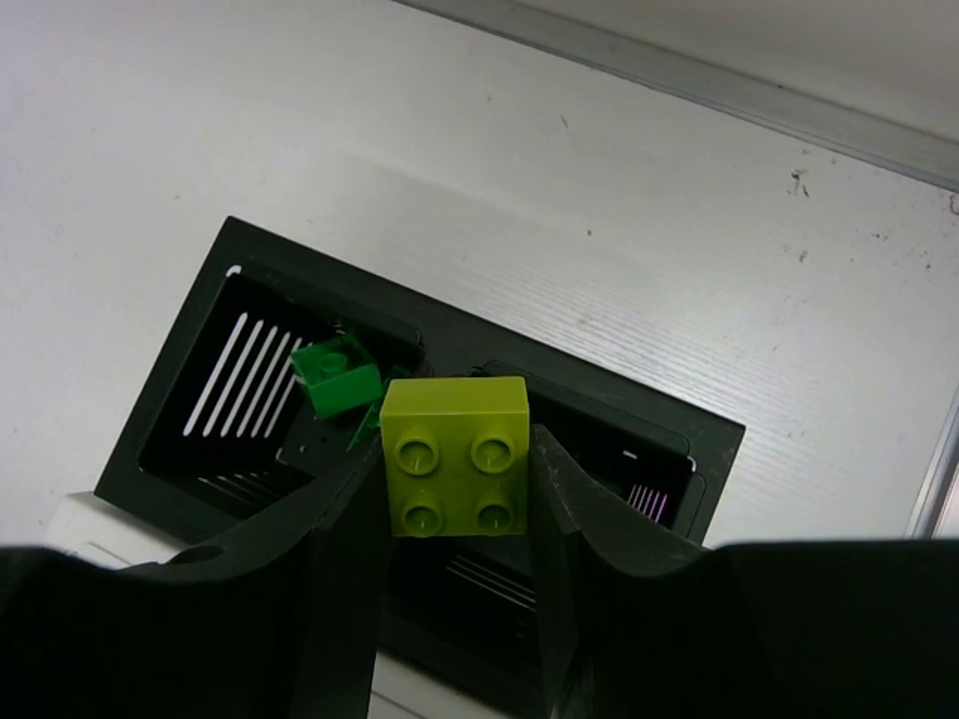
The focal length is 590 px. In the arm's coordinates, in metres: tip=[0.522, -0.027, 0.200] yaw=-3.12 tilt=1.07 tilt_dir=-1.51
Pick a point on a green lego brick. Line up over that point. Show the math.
Green lego brick: at (454, 433)
Spot straight below the gripper: (461, 440)
Gap right in the image ≈ 0.001 m
Gap up in the image ≈ 0.000 m
Image right, in the arm's axes = (cos(yaw), sin(yaw)) = (cos(-3.12), sin(-3.12)) = (-1.000, -0.022)
Image up, in the arm's axes = (-sin(yaw), cos(yaw)) = (0.022, -1.000)
Move = gap right · image right + gap up · image up = 0.001 · (-1.000, -0.022) + 0.000 · (0.022, -1.000) = (-0.001, 0.000) m
New position = tip + move = (0.522, -0.027) + (-0.001, 0.000) = (0.521, -0.027) m
Distance to move = √((-0.001)² + 0.000²) = 0.001 m
Already lined up (within 0.02 m)? 0.001 < 0.02, so yes
